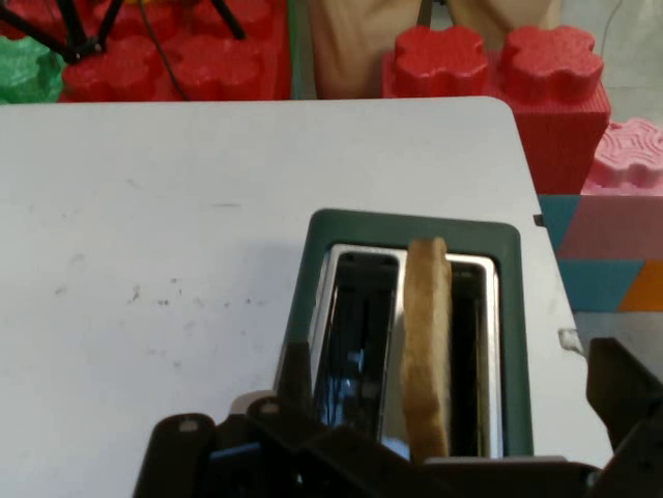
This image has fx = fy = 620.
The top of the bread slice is 0.226 metres above the table.
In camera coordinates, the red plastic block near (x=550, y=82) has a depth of 0.857 metres.
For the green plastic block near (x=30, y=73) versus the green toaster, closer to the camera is the green toaster.
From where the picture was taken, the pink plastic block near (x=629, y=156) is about 0.963 metres away.
